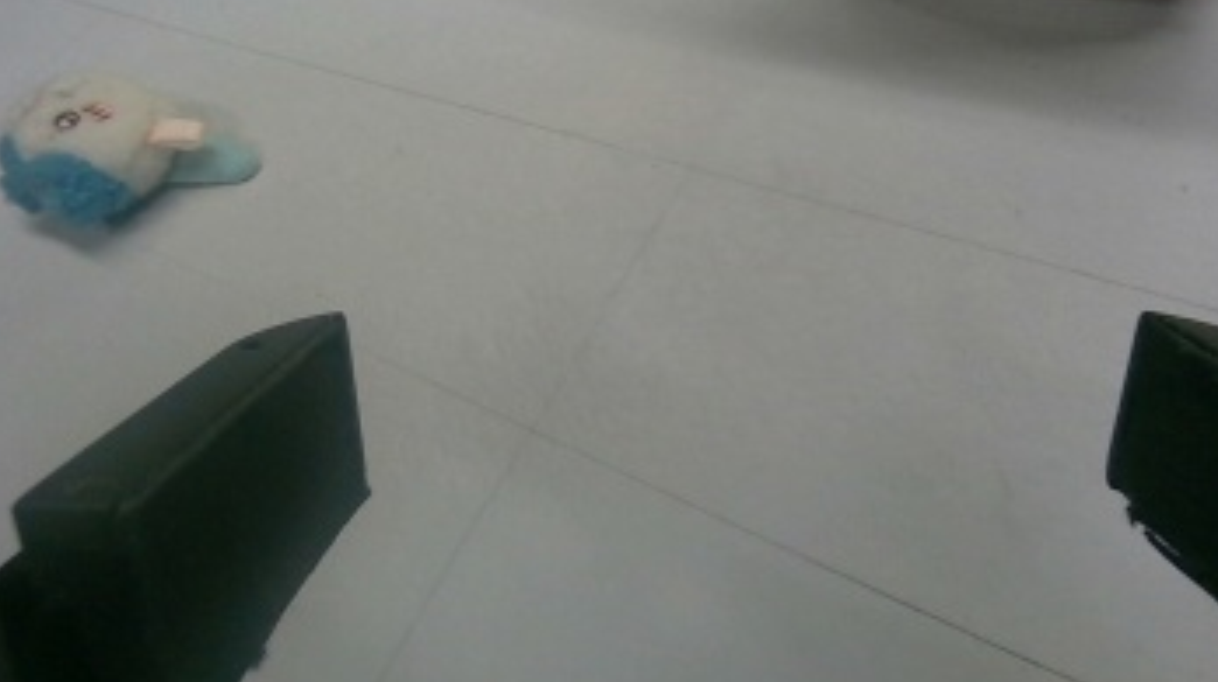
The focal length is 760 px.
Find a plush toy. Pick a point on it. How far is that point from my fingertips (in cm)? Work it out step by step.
Where the fingertips would meet: at (723, 337), depth ≈ 11.2 cm
Plush toy: at (99, 145), depth ≈ 24.5 cm
Forward = object depth − fingertip depth = 24.5 − 11.2 = 13.3 cm
Right of the fingertips ≈ -19.2 cm
Down from the fingertips ≈ -5.5 cm
Straight-line distance = √(forward² + right² + down²) = √(13.3² + (-19.2)² + (-5.5)²) = 24.0 cm
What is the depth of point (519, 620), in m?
0.170
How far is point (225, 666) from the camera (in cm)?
6.6
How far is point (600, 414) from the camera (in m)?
0.193
